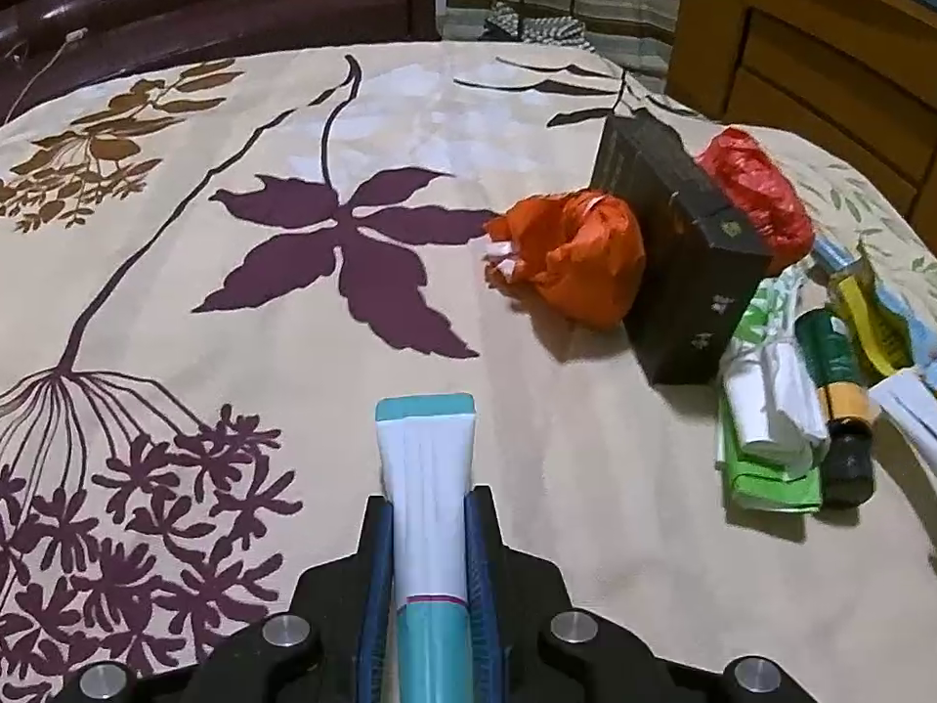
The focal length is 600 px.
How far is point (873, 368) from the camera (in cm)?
17.8
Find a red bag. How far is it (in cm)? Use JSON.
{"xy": [736, 160], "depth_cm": 21.4}
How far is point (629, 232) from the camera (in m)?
0.18
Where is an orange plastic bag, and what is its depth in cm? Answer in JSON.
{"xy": [573, 248], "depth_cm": 17.3}
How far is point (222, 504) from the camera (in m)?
0.15
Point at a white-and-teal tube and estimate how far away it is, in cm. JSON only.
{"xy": [426, 434], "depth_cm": 13.5}
